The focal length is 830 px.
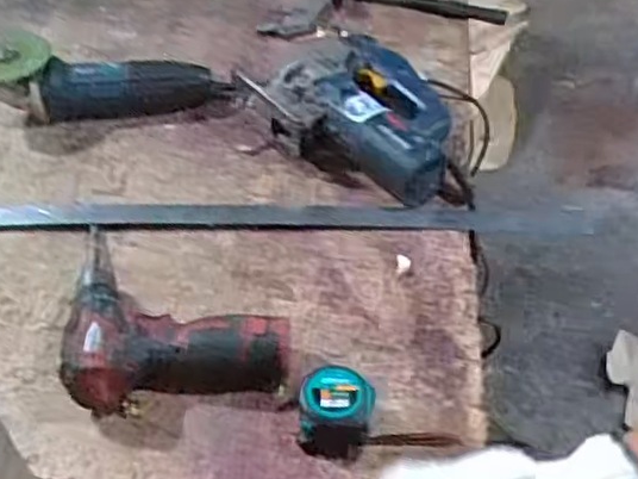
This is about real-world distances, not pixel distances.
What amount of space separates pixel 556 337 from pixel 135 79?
100.1cm

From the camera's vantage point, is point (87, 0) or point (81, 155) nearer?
point (81, 155)

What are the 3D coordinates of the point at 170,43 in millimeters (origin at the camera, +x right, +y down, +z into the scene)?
(-194, -256, 1089)

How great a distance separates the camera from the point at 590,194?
6.093ft

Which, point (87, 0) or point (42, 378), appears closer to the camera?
point (42, 378)

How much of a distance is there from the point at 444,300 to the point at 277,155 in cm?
26.4

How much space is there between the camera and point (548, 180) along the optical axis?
190.1cm

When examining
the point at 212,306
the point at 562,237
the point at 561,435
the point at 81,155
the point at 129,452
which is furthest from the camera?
the point at 562,237

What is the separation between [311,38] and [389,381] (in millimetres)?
543

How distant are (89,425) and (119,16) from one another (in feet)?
2.159

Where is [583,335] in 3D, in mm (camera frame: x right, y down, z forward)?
(511, 185, 1595)

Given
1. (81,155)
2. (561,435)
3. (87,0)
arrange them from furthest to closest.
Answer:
(561,435), (87,0), (81,155)

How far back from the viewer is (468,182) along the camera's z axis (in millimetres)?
884

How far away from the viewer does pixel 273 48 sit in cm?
109.2

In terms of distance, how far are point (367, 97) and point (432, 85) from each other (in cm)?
10.9

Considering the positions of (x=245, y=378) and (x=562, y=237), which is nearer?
(x=245, y=378)

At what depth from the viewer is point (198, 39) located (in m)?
1.097

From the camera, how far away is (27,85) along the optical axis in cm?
95.3

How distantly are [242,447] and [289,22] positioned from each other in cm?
62.0

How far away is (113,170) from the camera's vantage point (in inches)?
36.18

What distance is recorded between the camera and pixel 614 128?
198.2 cm

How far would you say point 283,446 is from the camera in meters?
0.677

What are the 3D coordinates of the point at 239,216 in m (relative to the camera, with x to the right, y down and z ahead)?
(-0.082, -0.024, 0.857)
